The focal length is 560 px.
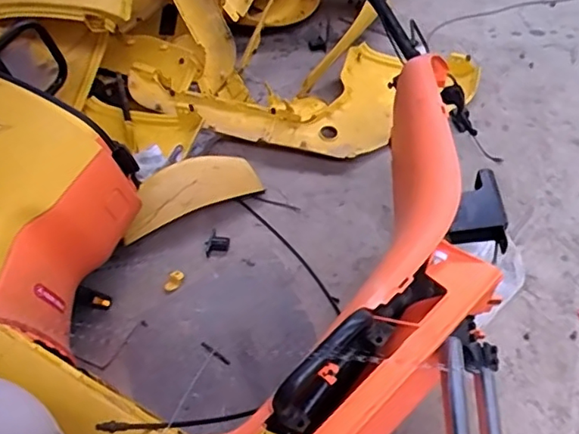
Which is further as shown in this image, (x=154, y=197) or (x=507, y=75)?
(x=507, y=75)

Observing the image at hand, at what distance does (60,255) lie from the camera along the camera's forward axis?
823 mm

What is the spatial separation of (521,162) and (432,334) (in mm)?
817

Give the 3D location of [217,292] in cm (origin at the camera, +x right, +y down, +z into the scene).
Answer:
(-13.7, 14.3, 105.5)

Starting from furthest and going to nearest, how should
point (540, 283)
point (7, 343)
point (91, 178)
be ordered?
point (540, 283), point (91, 178), point (7, 343)

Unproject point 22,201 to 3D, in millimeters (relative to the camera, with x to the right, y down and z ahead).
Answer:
(-387, -23, 795)

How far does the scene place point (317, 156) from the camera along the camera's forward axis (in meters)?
1.317

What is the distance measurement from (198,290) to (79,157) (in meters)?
0.355

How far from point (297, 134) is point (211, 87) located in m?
0.313

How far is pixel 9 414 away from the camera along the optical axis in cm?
41.4

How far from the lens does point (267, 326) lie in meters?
1.007

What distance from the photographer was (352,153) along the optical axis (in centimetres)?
131.0

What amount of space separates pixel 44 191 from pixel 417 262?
0.537 meters

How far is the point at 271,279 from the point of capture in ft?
3.524

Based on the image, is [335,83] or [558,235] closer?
[558,235]

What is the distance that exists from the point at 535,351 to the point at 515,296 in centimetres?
10.9

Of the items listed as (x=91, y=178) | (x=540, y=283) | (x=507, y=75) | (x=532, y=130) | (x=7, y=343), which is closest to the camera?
(x=7, y=343)

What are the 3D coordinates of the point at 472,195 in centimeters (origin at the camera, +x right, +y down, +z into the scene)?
(26.8, -3.2, 82.7)

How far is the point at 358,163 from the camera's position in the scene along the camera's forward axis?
1.300m

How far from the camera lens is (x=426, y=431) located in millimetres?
871

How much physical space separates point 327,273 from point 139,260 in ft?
1.220

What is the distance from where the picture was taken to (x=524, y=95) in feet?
4.860

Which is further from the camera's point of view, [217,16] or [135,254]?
[217,16]
